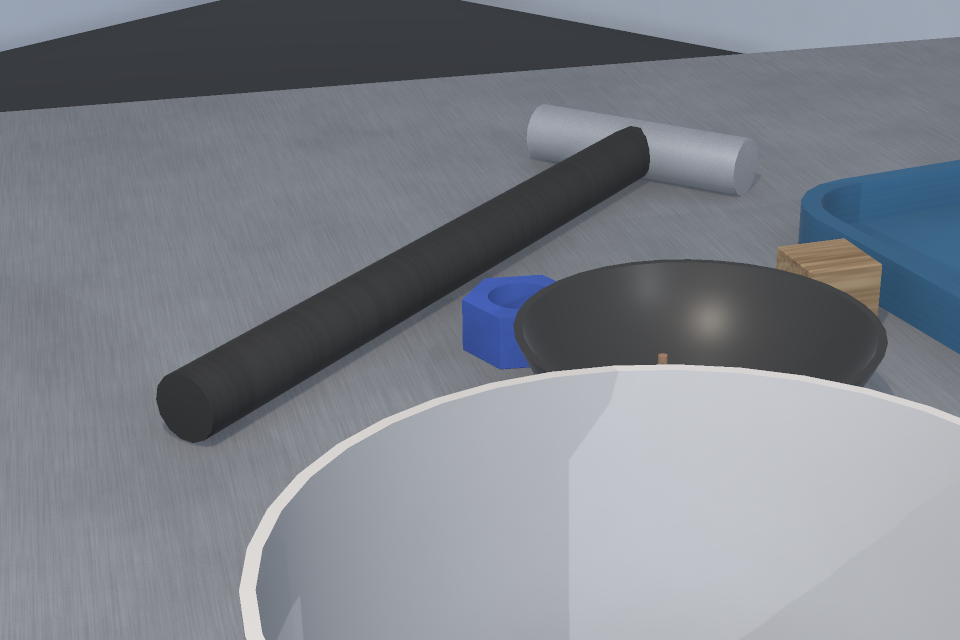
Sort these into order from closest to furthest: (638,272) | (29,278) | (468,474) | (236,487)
(468,474)
(236,487)
(638,272)
(29,278)

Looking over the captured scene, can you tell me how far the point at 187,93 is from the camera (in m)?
3.250

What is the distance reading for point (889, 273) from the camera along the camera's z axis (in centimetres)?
65.3

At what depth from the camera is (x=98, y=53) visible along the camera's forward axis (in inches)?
139.20

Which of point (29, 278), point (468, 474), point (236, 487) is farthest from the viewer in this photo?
point (29, 278)

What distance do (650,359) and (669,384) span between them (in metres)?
0.211

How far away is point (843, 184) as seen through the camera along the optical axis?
28.82 inches

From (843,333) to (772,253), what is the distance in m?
0.144

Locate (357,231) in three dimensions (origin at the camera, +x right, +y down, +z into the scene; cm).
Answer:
(-5.4, -3.9, 74.6)

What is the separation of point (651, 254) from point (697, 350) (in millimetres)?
118

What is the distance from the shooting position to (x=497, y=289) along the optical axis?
63.2cm

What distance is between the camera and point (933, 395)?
0.590 m

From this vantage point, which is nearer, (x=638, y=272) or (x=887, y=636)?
(x=887, y=636)

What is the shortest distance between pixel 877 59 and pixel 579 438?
669mm

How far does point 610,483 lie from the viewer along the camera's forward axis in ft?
1.314

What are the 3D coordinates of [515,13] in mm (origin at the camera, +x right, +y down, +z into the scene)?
(80, -693, 3821)

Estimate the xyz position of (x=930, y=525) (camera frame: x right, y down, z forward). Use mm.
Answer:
(100, 46, 376)

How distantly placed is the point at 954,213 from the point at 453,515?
17.00 inches

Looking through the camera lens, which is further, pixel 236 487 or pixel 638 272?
pixel 638 272

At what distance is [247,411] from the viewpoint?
0.571 m

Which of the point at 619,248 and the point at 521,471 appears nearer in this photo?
the point at 521,471

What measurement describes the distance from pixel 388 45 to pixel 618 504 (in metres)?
3.236

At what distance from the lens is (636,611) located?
414mm
